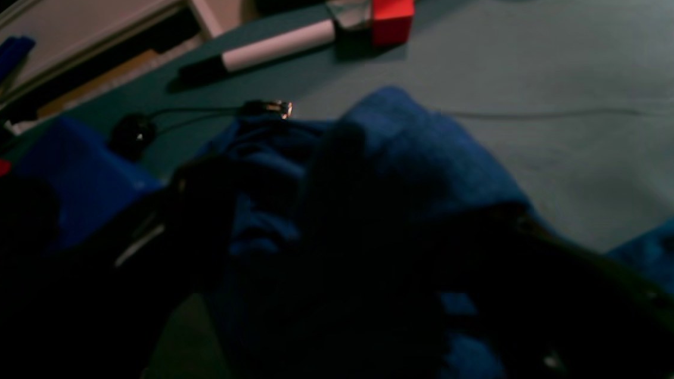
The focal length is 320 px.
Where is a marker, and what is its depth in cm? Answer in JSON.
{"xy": [311, 36], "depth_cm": 28.4}
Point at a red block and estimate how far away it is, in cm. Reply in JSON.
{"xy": [391, 31], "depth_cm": 27.4}
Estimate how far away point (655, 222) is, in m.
0.219
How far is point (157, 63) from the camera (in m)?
0.314
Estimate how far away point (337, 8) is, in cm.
29.5
